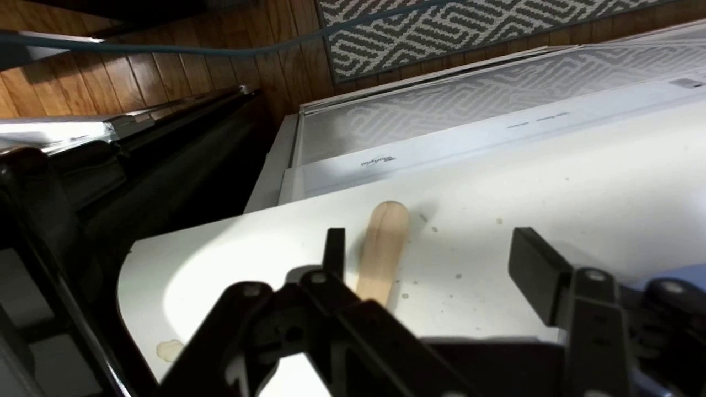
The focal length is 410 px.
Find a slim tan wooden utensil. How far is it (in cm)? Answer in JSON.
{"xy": [388, 226], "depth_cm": 17.1}
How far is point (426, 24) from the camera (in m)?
1.009
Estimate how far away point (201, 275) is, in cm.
17.2
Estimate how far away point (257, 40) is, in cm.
99.5
